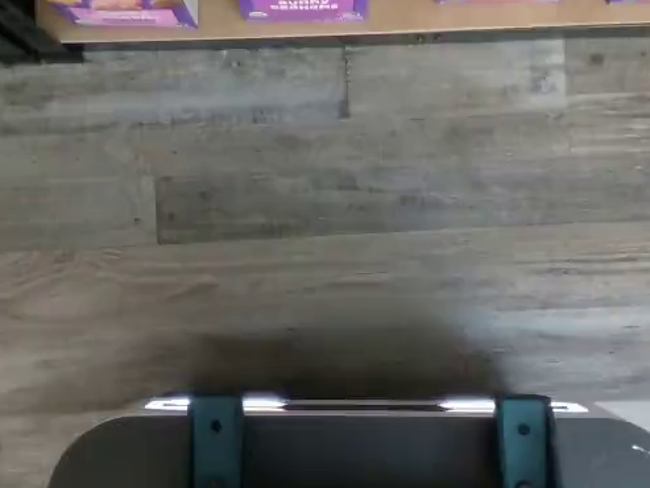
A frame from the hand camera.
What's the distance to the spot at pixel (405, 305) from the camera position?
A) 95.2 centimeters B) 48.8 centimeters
A) 95.2 centimeters
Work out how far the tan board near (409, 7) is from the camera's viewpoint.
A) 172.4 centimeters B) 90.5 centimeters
B) 90.5 centimeters
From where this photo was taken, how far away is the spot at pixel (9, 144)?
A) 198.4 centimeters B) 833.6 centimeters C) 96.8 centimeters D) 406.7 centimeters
C) 96.8 centimeters
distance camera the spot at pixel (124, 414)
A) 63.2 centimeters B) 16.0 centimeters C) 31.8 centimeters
A) 63.2 centimeters
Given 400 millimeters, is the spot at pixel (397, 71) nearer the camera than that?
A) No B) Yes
A) No
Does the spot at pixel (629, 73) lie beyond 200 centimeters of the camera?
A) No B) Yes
A) No
